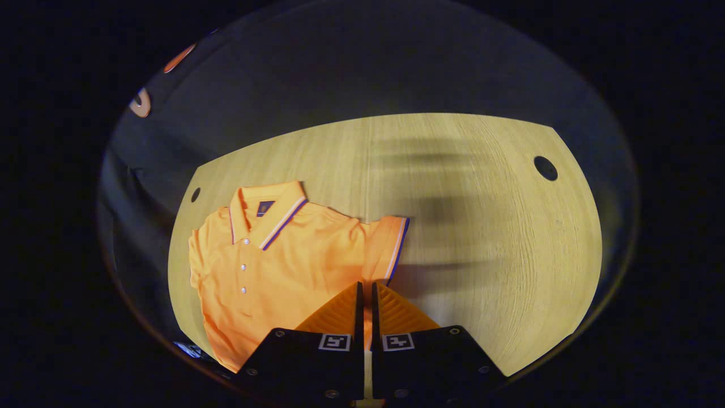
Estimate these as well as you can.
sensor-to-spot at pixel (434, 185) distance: 0.236 m
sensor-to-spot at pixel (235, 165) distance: 0.370 m
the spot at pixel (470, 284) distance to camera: 0.171 m
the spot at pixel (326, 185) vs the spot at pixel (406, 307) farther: The spot at pixel (326, 185)
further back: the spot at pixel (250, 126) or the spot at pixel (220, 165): The spot at pixel (220, 165)
